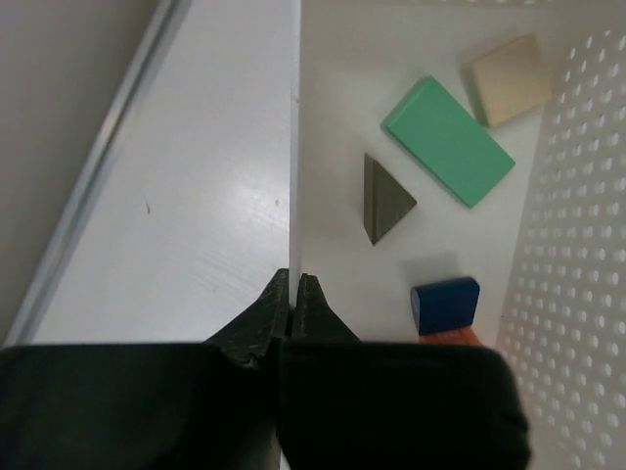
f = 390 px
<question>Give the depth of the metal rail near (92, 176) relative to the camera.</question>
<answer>~35cm.</answer>
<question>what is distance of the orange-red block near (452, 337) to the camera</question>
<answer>~24cm.</answer>
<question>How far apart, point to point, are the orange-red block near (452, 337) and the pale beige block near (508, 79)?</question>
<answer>~15cm.</answer>
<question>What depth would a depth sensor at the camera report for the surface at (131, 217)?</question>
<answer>~34cm.</answer>
